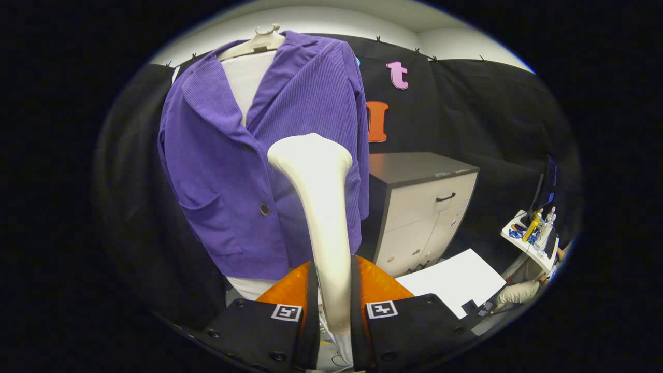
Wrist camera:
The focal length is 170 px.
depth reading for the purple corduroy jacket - 26.2 cm
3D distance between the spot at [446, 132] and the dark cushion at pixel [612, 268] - Not visible
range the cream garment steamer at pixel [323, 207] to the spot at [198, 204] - 27.3 cm
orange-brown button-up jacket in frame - N
